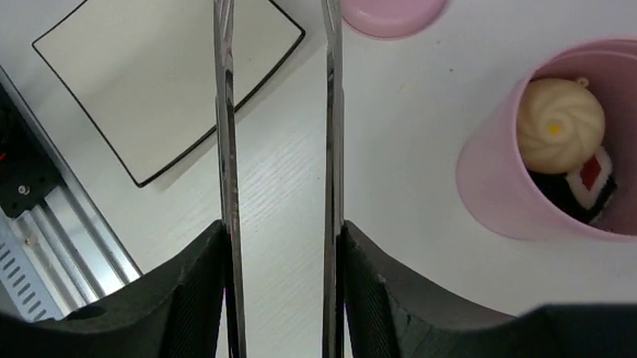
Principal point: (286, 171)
Prompt: Locate the black-and-white roll relative to the gripper fingertips. Express the answer as x, y, z in mm on the camera axes x right, y down, z forward.
Response: 203, -14, 130

Prompt: from the fingertips to the round beige bun, what's the x, y, z offset in mm? axes are x right, y down, z forward.
Response: 158, -49, 95

